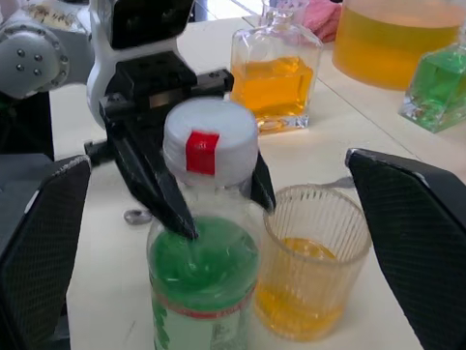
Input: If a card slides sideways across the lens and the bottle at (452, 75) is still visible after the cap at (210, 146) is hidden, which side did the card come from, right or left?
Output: left
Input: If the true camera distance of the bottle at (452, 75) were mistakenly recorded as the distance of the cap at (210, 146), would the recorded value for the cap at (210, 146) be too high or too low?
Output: too high
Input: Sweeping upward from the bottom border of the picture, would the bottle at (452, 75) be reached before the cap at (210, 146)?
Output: no
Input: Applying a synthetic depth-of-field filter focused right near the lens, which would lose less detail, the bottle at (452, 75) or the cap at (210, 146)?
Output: the cap
